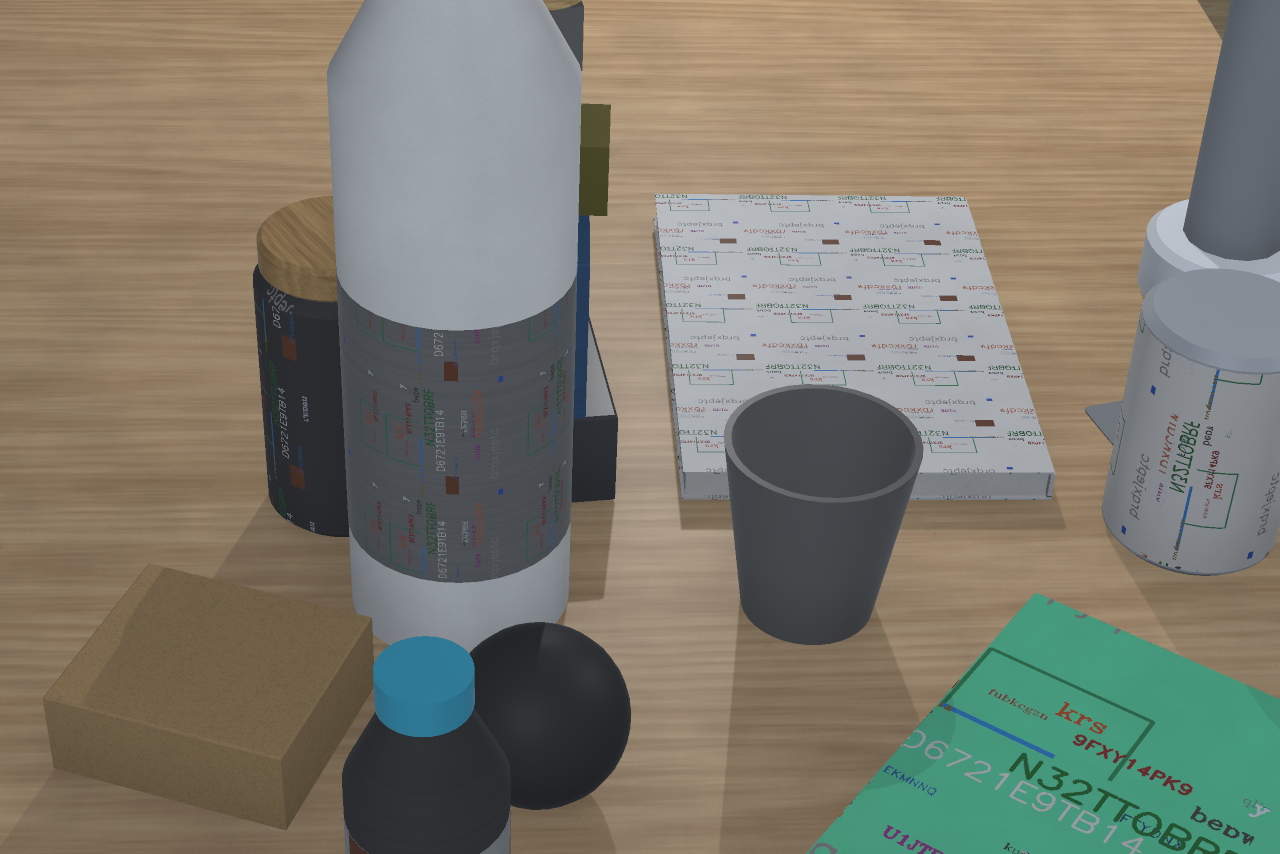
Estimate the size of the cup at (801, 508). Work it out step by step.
Real size: about 10.2 cm
Opposite edges: (762, 630), (842, 387)
Apparent size = sqrt((842 - 762)^2 + (630 - 387)^2) = 256 px
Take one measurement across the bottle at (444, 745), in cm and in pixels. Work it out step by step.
Real size: about 4.3 cm
Opposite edges: (355, 745), (498, 745)
Apparent size = 498 - 355 = 143 px
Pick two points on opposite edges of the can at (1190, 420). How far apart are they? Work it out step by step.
Real size: about 12.5 cm
Opposite edges: (1190, 271), (1190, 574)
Apparent size = 574 - 271 = 303 px
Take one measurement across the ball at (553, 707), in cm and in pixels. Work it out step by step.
Real size: about 6.3 cm
Opposite edges: (523, 624), (586, 794)
Apparent size = sqrt((586 - 523)^2 + (794 - 624)^2) = 181 px
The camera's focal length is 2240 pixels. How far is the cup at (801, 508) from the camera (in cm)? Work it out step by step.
Depth = focal length * real size / apparent size = 2240 * 10.2 / 256 = 89.2 cm
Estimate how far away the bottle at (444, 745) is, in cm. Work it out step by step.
Depth = focal length * real size / apparent size = 2240 * 4.3 / 143 = 67.4 cm
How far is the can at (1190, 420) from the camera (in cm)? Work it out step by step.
Depth = focal length * real size / apparent size = 2240 * 12.5 / 303 = 92.4 cm
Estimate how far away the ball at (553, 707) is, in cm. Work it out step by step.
Depth = focal length * real size / apparent size = 2240 * 6.3 / 181 = 78.0 cm
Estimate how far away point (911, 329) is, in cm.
105.1
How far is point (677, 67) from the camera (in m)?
1.29
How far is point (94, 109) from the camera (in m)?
1.23
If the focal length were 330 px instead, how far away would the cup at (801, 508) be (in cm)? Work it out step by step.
Depth = focal length * real size / apparent size = 330 * 10.2 / 256 = 13.1 cm
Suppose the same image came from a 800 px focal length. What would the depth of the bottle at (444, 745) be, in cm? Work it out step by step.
Depth = focal length * real size / apparent size = 800 * 4.3 / 143 = 24.1 cm
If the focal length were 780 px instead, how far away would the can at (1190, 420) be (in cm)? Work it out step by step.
Depth = focal length * real size / apparent size = 780 * 12.5 / 303 = 32.2 cm
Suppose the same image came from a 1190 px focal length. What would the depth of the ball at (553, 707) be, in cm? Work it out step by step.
Depth = focal length * real size / apparent size = 1190 * 6.3 / 181 = 41.4 cm
